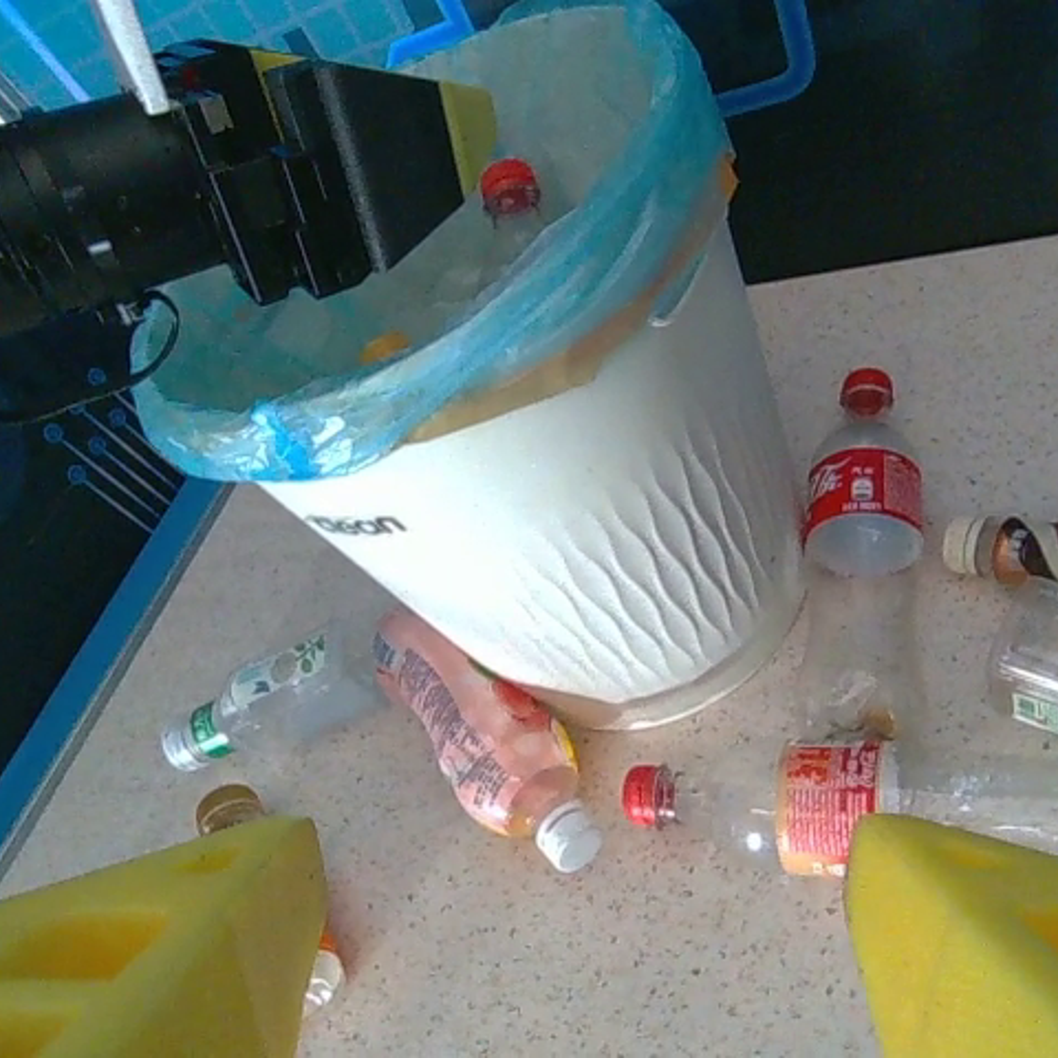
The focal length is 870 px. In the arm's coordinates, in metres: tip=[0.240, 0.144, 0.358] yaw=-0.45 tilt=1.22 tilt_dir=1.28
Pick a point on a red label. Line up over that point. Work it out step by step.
Red label: pixel (858, 479)
Spot straight below the gripper: below the image
Gap right in the image ≈ 0.043 m
Gap up in the image ≈ 0.296 m
Image right, in the arm's axes = (cos(yaw), sin(yaw)) = (cos(-0.45), sin(-0.45)) = (0.900, -0.435)
Image up, in the arm's axes = (-sin(yaw), cos(yaw)) = (0.435, 0.900)
Move = gap right · image right + gap up · image up = 0.043 · (0.900, -0.435) + 0.296 · (0.435, 0.900) = (0.167, 0.248) m
Goal = tip + move = (0.240, 0.144) + (0.167, 0.248) = (0.407, 0.392) m
Length of the move = √(0.167² + 0.248²) = 0.299 m
Lined up before moving (within 0.02 m)? 0.299 ≥ 0.02, so no
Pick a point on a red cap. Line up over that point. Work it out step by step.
Red cap: pixel (510, 188)
Spot straight below the gripper: below the image
Gap right in the image ≈ -0.081 m
Gap up in the image ≈ 0.409 m
Image right, in the arm's axes = (cos(yaw), sin(yaw)) = (cos(-0.45), sin(-0.45)) = (0.900, -0.435)
Image up, in the arm's axes = (-sin(yaw), cos(yaw)) = (0.435, 0.900)
Move = gap right · image right + gap up · image up = -0.081 · (0.900, -0.435) + 0.409 · (0.435, 0.900) = (0.105, 0.403) m
Goal = tip + move = (0.240, 0.144) + (0.105, 0.403) = (0.345, 0.547) m
Length of the move = √(0.105² + 0.403²) = 0.416 m
Lined up before moving (within 0.02 m)? 0.416 ≥ 0.02, so no
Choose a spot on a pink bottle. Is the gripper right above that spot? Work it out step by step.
Pink bottle: pixel (505, 754)
Spot straight below the gripper: below the image
Gap right in the image ≈ -0.165 m
Gap up in the image ≈ 0.180 m
Image right, in the arm's axes = (cos(yaw), sin(yaw)) = (cos(-0.45), sin(-0.45)) = (0.900, -0.435)
Image up, in the arm's axes = (-sin(yaw), cos(yaw)) = (0.435, 0.900)
Move = gap right · image right + gap up · image up = -0.165 · (0.900, -0.435) + 0.180 · (0.435, 0.900) = (-0.070, 0.234) m
Goal = tip + move = (0.240, 0.144) + (-0.070, 0.234) = (0.170, 0.378) m
Length of the move = √((-0.070)² + 0.234²) = 0.244 m
Lined up (within 0.02 m)? 0.244 ≥ 0.02, so no
